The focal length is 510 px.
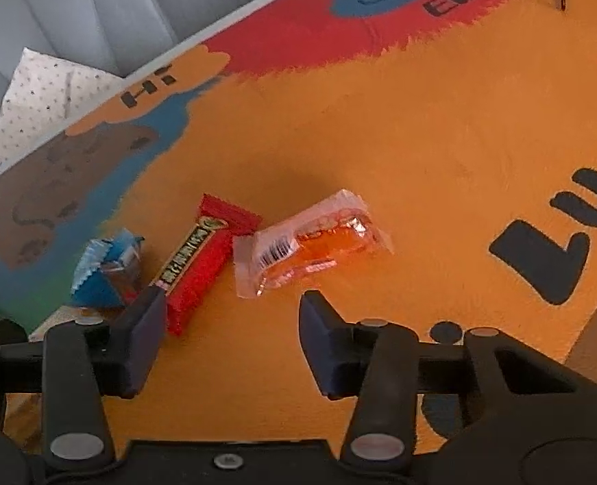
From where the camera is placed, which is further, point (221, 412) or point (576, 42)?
point (576, 42)

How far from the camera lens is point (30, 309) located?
0.274 m

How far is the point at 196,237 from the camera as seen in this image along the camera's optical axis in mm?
236

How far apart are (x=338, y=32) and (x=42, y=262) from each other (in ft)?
0.898

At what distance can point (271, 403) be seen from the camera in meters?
0.187

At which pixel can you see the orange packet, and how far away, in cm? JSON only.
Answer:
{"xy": [310, 249], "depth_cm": 20.6}

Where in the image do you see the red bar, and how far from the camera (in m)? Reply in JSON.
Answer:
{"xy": [201, 259], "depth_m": 0.231}

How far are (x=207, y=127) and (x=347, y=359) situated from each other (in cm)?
27.2

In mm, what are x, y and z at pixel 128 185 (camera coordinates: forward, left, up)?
(329, 114, 37)

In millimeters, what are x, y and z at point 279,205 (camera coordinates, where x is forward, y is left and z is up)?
(261, 10, 19)

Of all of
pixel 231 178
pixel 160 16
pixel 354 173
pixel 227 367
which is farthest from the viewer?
pixel 160 16

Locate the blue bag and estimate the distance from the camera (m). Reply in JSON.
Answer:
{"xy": [105, 273], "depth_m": 0.222}

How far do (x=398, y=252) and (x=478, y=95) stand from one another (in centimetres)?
11.1

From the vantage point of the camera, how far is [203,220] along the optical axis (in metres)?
0.243

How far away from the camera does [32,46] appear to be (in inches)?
34.81

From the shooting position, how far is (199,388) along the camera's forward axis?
0.662 ft

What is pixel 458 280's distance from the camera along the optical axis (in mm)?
195

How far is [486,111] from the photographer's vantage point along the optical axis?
0.252 metres

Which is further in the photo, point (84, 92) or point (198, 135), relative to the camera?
point (84, 92)

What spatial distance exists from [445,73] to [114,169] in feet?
0.775
